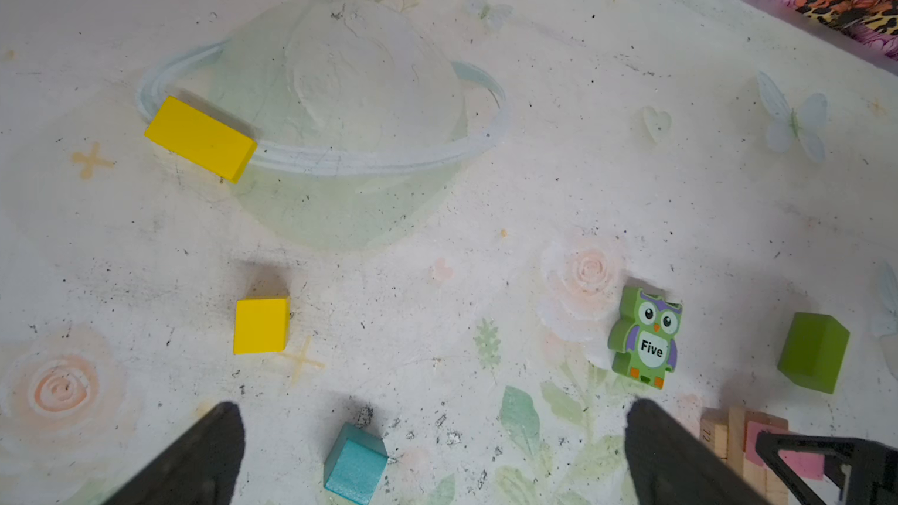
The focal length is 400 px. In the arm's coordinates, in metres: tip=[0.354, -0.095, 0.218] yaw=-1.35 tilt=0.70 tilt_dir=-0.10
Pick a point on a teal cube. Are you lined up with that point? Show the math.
Teal cube: at (359, 459)
Where the gripper would land if lowered vertically: (362, 331)
Error right in the image: about -0.001 m
Error up in the image: about -0.070 m
Image right, in the arm's axes = (cos(yaw), sin(yaw)) = (cos(-1.35), sin(-1.35)) = (0.219, -0.976)
Image up, in the arm's axes = (-sin(yaw), cos(yaw)) = (0.976, 0.219)
Move = error right * image right + error up * image up = -0.001 * (0.219, -0.976) + (-0.070) * (0.976, 0.219) = (-0.069, -0.014) m
Target = tip + move = (0.354, -0.095) + (-0.069, -0.014) = (0.285, -0.109) m
Length of the move = sqrt((-0.069)^2 + (-0.014)^2) = 0.070 m
Lined up (within 0.02 m)? 0.070 >= 0.02, so no
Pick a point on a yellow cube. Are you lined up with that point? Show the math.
Yellow cube: at (261, 315)
Where the gripper would land if lowered vertically: (362, 331)
Error right in the image: about -0.064 m
Error up in the image: about 0.014 m
Image right, in the arm's axes = (cos(yaw), sin(yaw)) = (cos(-1.35), sin(-1.35)) = (0.219, -0.976)
Image up, in the arm's axes = (-sin(yaw), cos(yaw)) = (0.976, 0.219)
Move = error right * image right + error up * image up = -0.064 * (0.219, -0.976) + 0.014 * (0.976, 0.219) = (0.000, 0.066) m
Target = tip + move = (0.354, -0.095) + (0.000, 0.066) = (0.354, -0.029) m
Length of the move = sqrt(0.000^2 + 0.066^2) = 0.066 m
Lined up (within 0.02 m)? 0.066 >= 0.02, so no
